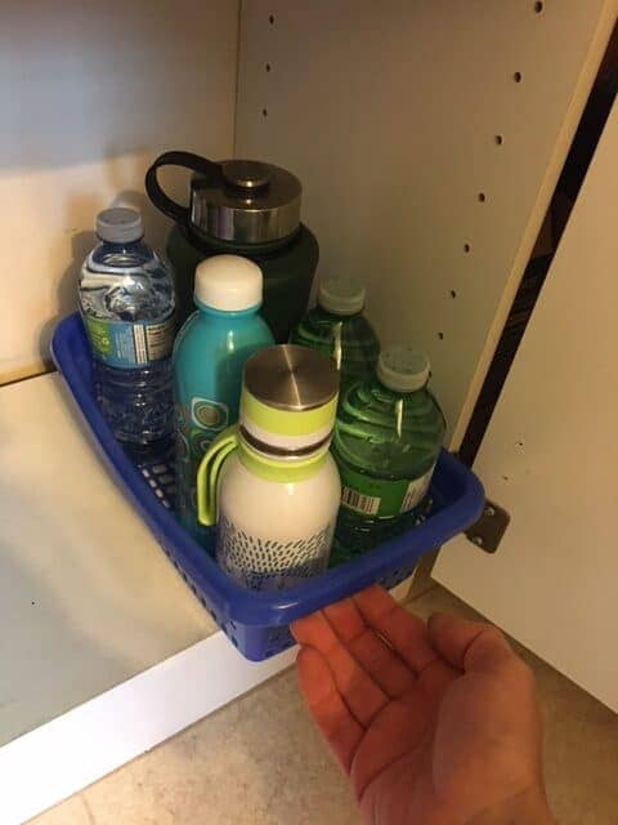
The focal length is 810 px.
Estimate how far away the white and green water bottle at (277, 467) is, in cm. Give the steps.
Edge pixels: (269, 346), (267, 591)
True span ≈ 16.6 cm
Span in pixels = sqrt((269 - 267)^2 + (591 - 346)^2) = 245 px
Distance from the camera = focal length * true span / span in pixels = 810 * 16.6 / 245 = 54.9 cm
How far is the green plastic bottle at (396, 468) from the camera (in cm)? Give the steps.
Edge pixels: (388, 349), (388, 539)
True span ≈ 15.2 cm
Span in pixels = 539 - 349 = 190 px
Distance from the camera = focal length * true span / span in pixels = 810 * 15.2 / 190 = 64.8 cm
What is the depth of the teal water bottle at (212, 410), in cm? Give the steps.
Edge pixels: (250, 260), (177, 513)
True span ≈ 18.8 cm
Span in pixels = sqrt((250 - 177)^2 + (513 - 260)^2) = 263 px
Distance from the camera = focal length * true span / span in pixels = 810 * 18.8 / 263 = 57.9 cm
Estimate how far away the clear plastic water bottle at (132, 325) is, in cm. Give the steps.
Edge pixels: (126, 205), (126, 444)
True span ≈ 20.1 cm
Span in pixels = 444 - 205 = 239 px
Distance from the camera = focal length * true span / span in pixels = 810 * 20.1 / 239 = 68.1 cm
